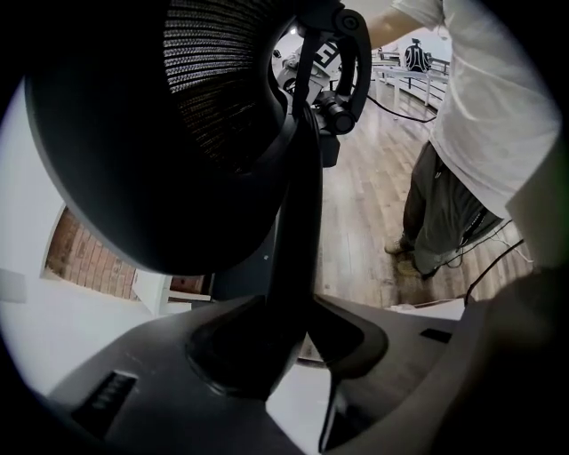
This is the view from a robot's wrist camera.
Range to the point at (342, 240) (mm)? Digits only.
1050
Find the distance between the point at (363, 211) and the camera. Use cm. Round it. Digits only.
109
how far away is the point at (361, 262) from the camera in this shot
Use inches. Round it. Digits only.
36
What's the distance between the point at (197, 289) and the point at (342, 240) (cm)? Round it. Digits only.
155
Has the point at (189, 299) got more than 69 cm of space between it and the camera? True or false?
True.
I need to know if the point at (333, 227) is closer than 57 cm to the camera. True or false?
False.
